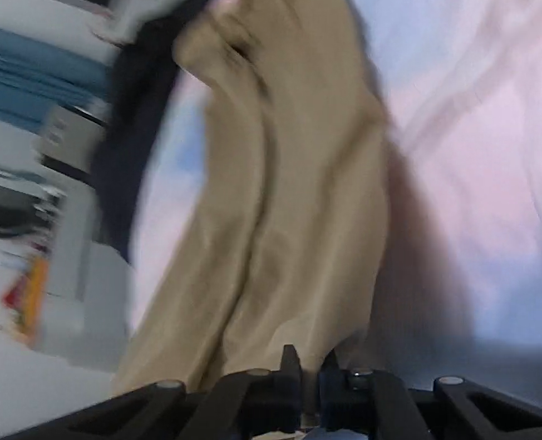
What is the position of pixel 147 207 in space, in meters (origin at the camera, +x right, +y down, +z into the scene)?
(-0.203, -0.022, 0.657)

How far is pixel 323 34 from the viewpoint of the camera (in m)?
0.32

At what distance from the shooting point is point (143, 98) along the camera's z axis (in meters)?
0.70

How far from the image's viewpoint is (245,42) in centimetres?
42.4

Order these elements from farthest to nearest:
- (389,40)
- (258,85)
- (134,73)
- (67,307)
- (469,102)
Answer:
(67,307), (134,73), (258,85), (389,40), (469,102)

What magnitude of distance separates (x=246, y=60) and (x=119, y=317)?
45.06 inches

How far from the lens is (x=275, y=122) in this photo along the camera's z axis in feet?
1.15

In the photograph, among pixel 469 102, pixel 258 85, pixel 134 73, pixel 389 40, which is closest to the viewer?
pixel 469 102

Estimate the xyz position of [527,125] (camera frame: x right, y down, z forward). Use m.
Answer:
(0.128, -0.051, 0.177)

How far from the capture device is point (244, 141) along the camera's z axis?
1.247ft

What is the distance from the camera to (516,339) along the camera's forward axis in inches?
6.15

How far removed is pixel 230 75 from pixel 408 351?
0.34 metres

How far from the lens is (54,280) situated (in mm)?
1244

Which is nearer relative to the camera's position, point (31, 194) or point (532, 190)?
point (532, 190)

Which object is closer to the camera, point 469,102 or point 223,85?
point 469,102

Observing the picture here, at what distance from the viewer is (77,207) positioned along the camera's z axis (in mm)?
1449

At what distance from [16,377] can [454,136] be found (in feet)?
5.49

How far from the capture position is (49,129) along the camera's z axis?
55.18 inches

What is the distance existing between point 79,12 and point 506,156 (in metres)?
2.07

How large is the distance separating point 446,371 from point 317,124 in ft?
0.61

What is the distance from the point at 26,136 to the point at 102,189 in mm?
1687

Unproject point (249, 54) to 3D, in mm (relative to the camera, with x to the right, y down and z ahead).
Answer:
(-26, -179, 422)

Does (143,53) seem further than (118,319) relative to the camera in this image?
No
